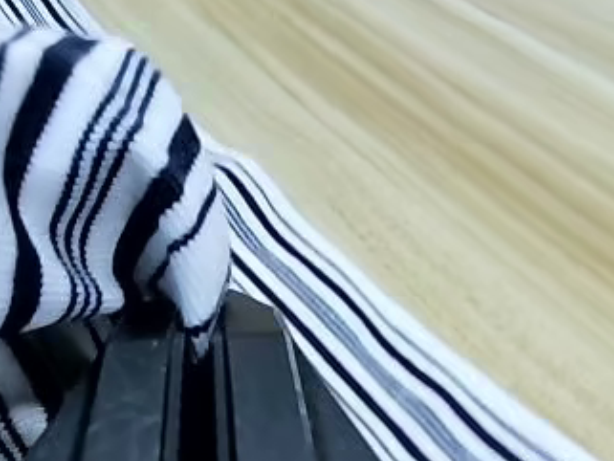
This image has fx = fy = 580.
The camera sees the point at (67, 138) at a depth of 6.7 cm.
The photo places the point at (530, 184) at a depth of 23.5 cm.
The point at (496, 328) lies at roughly 17.5 cm from the camera.
The point at (178, 115) has a depth from the camera of 7.4 cm.
Looking through the camera, the point at (209, 14) is about 29.6 cm away.
The depth at the point at (597, 79) is 31.1 cm.
Looking through the camera, the point at (299, 425) is about 6.4 cm away.
